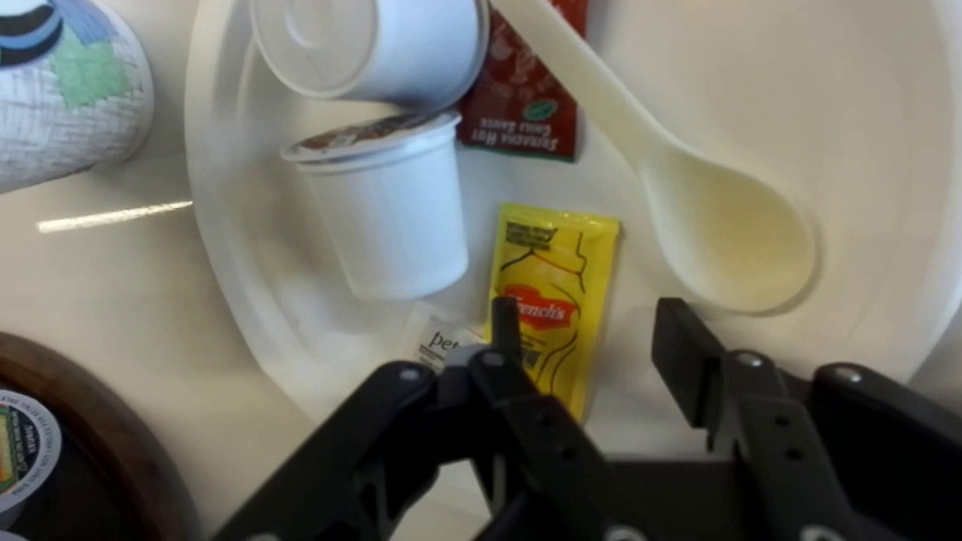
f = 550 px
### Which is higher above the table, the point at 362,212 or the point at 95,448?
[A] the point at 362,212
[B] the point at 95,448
[A] the point at 362,212

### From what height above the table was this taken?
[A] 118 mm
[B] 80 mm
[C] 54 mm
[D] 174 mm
[D] 174 mm

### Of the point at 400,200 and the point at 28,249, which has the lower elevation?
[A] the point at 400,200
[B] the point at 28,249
[B] the point at 28,249

